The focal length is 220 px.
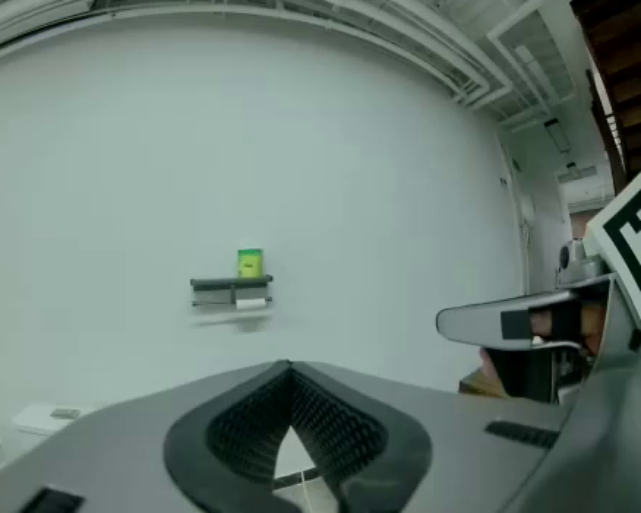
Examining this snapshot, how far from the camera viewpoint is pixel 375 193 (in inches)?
45.27

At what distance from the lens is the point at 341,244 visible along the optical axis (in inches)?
40.63

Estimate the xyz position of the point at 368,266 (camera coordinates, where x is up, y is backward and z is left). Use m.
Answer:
(-0.050, -1.092, -0.235)

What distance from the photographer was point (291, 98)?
0.984 meters

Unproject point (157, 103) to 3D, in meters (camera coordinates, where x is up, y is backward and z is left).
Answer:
(0.687, -0.695, 0.688)

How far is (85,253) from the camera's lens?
0.560m

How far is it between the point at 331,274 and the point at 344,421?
93.2cm

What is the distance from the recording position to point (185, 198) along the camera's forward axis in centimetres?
74.4

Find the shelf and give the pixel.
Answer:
[215,285]

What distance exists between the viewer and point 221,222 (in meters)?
0.803

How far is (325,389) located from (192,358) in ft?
2.885

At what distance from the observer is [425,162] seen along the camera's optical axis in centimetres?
137.7

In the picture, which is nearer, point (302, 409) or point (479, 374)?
point (302, 409)

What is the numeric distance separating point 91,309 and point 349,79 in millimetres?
1775

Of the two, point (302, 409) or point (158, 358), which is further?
point (158, 358)

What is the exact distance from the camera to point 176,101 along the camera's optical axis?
73.4 cm

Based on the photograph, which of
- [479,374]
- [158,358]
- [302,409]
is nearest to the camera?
[302,409]

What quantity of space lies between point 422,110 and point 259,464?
2006 millimetres
